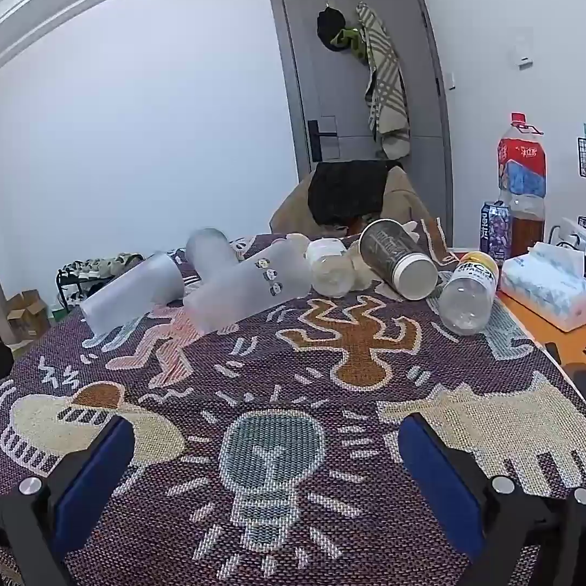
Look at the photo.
**In a left-right flipped copy of this picture, which side would the frosted cup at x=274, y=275 be on relative to the bottle at x=470, y=290, right or left?
(1) left (2) right**
(2)

**If the frosted cup stays put and the bottle at x=470, y=290 is nudged so they separate, which way is the bottle at x=470, y=290 nudged, left or right, as the camera sees it?
(1) left (2) right**
(2)

